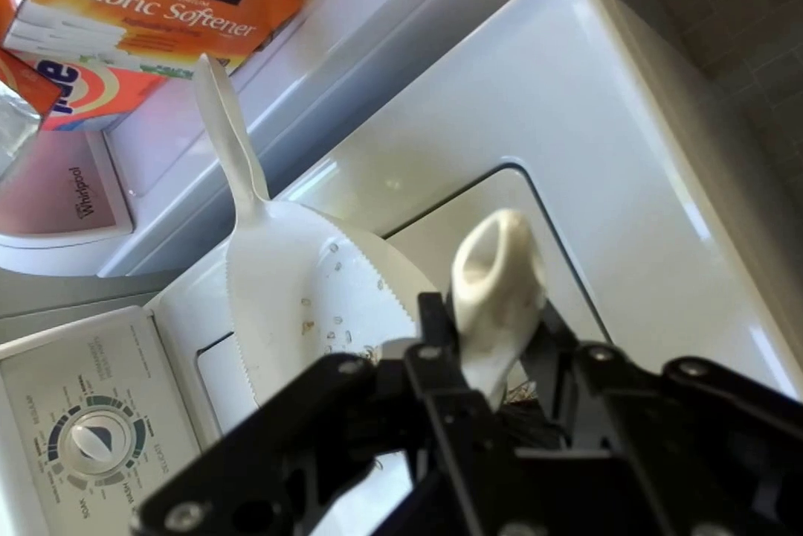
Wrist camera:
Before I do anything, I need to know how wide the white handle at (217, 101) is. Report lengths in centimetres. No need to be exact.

The white handle at (217, 101): about 3 cm.

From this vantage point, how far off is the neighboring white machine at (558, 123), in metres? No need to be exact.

Depth: 0.33 m.

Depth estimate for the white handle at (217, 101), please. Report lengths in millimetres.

416 mm from the camera.

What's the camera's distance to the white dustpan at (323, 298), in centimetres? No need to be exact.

Estimated at 48 cm.

